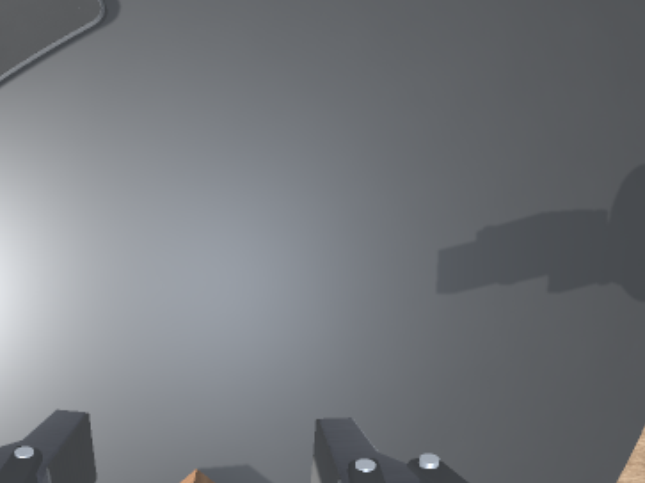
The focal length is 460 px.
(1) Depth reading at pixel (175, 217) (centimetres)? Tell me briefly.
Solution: From the lens, pixel (175, 217) is about 23 centimetres away.
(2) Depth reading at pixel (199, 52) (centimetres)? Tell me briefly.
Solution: From the lens, pixel (199, 52) is about 23 centimetres away.
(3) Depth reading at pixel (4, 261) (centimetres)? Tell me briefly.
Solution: From the lens, pixel (4, 261) is about 22 centimetres away.
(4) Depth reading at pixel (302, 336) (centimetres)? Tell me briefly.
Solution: From the lens, pixel (302, 336) is about 25 centimetres away.
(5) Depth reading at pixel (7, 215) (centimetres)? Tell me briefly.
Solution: From the lens, pixel (7, 215) is about 22 centimetres away.
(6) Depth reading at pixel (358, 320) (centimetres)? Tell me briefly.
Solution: From the lens, pixel (358, 320) is about 25 centimetres away.
